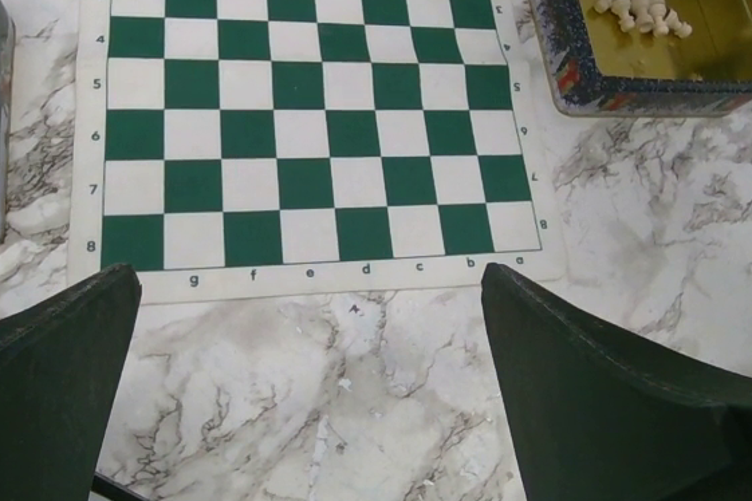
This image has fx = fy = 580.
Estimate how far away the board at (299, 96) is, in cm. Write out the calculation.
Real span ≈ 32.9 cm
Edges: (79, 86), (530, 107)
Span in pixels = sqrt((530 - 79)^2 + (107 - 86)^2) = 451 px
Distance = focal length * real span / span in pixels = 580 * 32.9 / 451 = 42.3 cm
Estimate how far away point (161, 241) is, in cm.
36.4
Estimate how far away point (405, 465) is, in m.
0.35
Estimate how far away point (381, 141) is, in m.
0.42
